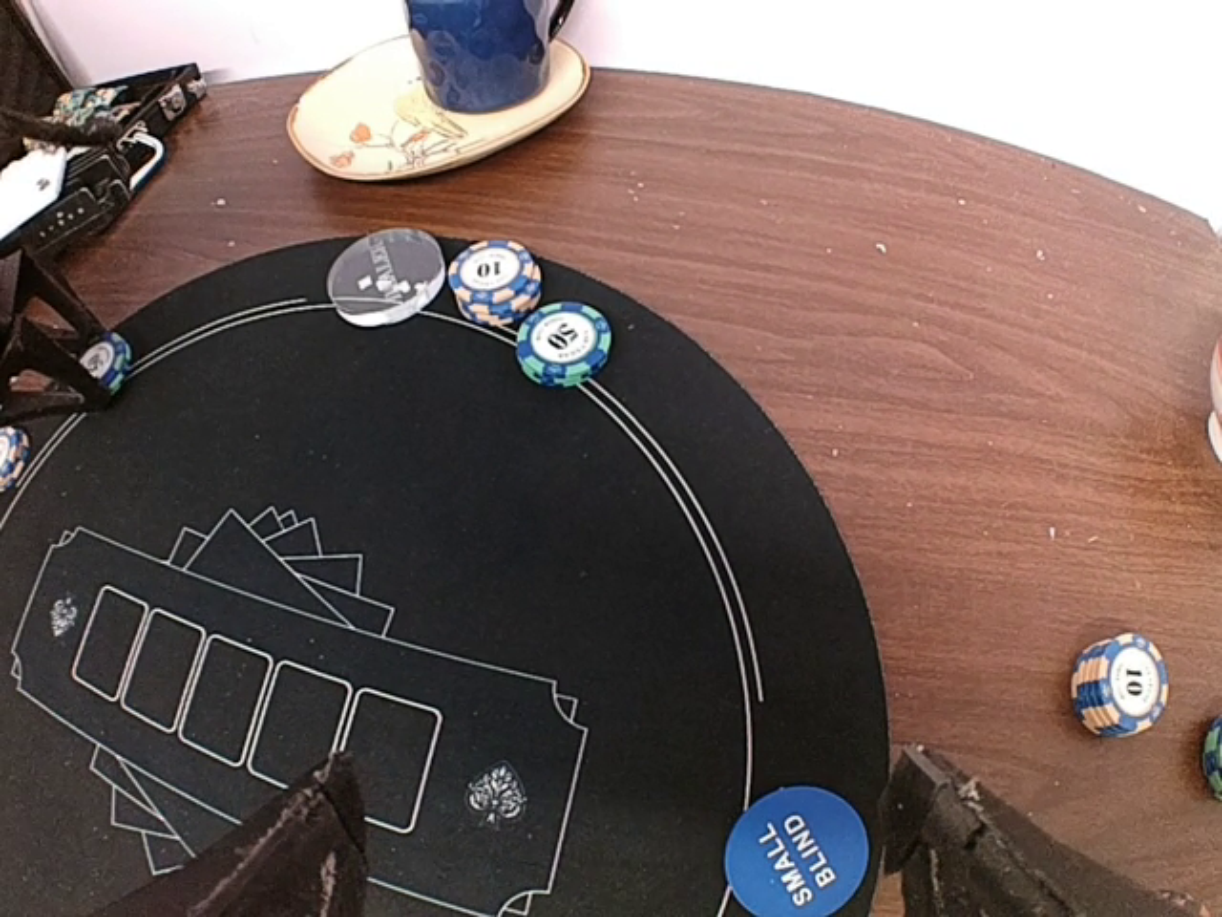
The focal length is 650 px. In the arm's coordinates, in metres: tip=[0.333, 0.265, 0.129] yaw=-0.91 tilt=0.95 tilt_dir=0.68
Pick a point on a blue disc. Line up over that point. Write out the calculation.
Blue disc: pixel (799, 845)
Spot straight below the gripper: (639, 801)
Gap right in the image ≈ 0.051 m
Gap up in the image ≈ -0.018 m
Image right, in the arm's axes = (cos(yaw), sin(yaw)) = (cos(-0.91), sin(-0.91)) = (0.614, -0.790)
Image up, in the arm's axes = (-sin(yaw), cos(yaw)) = (0.790, 0.614)
Move = gap right · image right + gap up · image up = 0.051 · (0.614, -0.790) + (-0.018) · (0.790, 0.614) = (0.017, -0.051) m
Target = tip + move = (0.333, 0.265) + (0.017, -0.051) = (0.350, 0.214) m
Distance to move = √(0.017² + (-0.051)²) = 0.054 m
Lined up before the move (within 0.02 m)? 0.054 ≥ 0.02, so no
